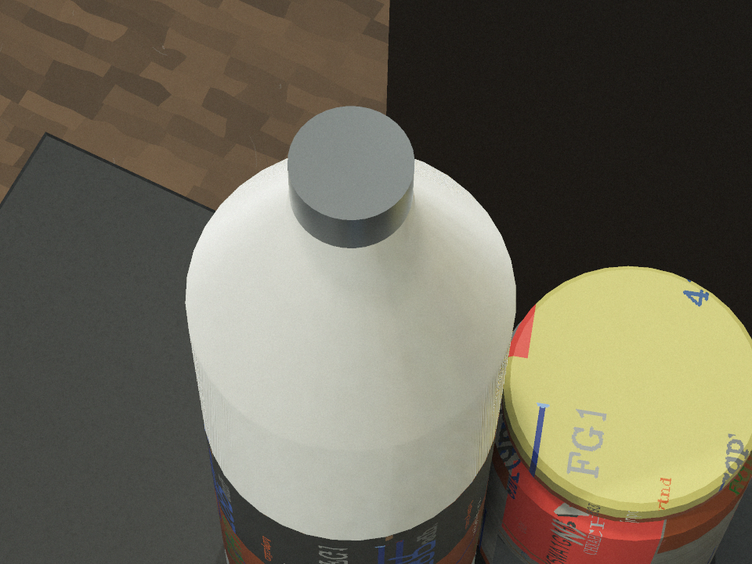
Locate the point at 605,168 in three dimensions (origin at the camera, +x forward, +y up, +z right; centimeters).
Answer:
(146.2, 7.1, 14.2)

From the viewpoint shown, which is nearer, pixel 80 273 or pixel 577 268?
pixel 80 273

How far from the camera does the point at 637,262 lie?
155.5 cm

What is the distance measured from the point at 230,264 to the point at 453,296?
58 millimetres

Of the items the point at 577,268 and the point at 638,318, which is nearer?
the point at 638,318

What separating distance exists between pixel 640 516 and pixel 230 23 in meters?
1.28

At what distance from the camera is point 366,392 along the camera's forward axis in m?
0.60

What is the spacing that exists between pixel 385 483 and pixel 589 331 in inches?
4.73

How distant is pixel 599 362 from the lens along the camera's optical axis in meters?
0.73

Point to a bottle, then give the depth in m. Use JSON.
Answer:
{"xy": [350, 352], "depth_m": 0.589}

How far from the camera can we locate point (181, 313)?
0.88m

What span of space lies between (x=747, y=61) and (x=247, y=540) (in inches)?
25.03

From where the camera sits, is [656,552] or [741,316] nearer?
[656,552]

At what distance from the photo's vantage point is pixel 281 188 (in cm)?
58.8

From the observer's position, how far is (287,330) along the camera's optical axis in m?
0.59

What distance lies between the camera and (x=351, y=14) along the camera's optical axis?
6.399 feet

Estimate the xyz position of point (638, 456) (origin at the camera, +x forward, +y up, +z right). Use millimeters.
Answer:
(715, -53, 79)

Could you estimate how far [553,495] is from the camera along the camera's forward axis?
726 mm
